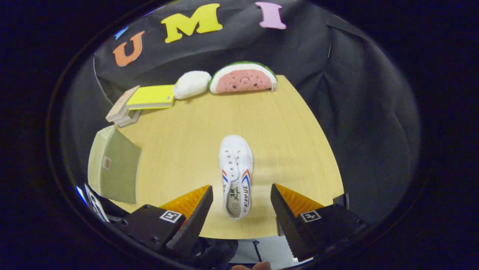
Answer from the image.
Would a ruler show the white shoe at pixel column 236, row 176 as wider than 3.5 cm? Yep.
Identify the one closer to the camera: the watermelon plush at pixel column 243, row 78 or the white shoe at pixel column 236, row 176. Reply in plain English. The white shoe sits closer.
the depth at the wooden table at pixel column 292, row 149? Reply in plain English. That's 30.6 cm.
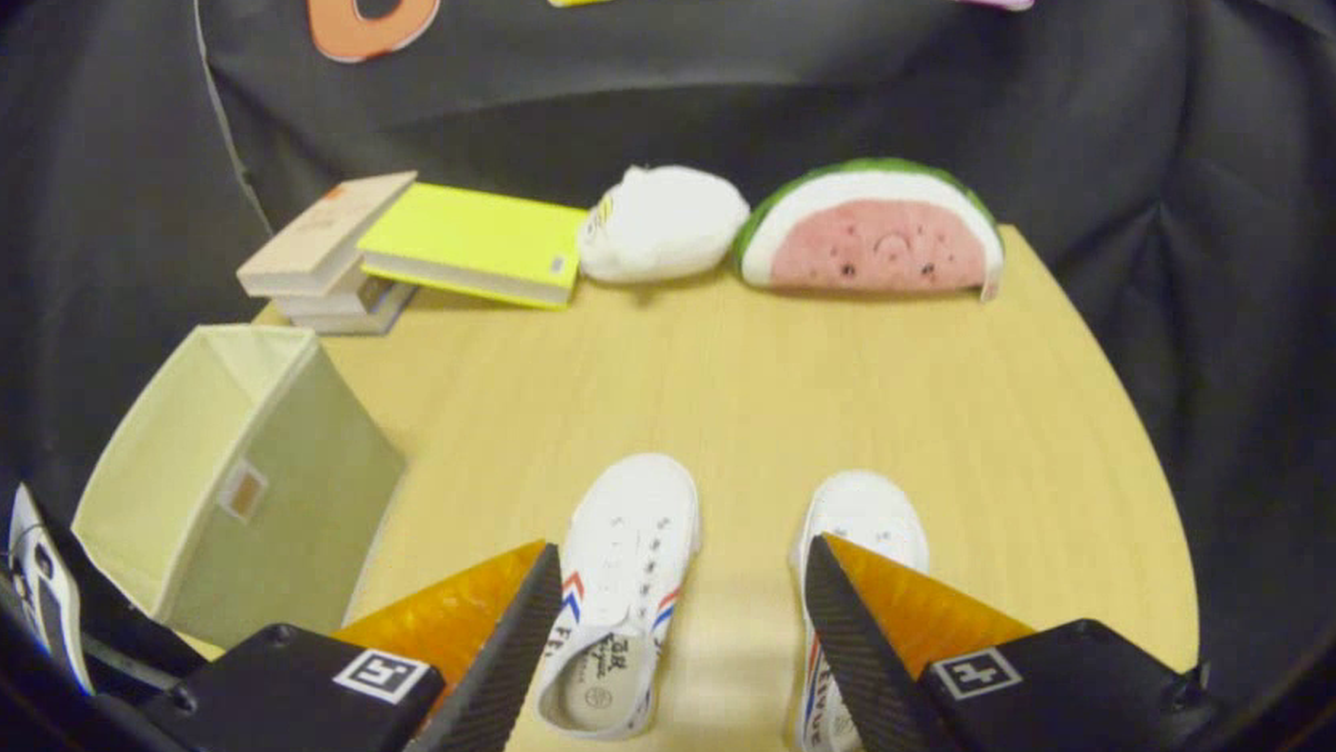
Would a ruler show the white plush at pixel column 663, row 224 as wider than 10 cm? Yep.
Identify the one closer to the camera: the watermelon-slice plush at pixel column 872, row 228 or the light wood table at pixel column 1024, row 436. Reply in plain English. The light wood table sits closer.
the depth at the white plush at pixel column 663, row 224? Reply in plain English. That's 51.4 cm.
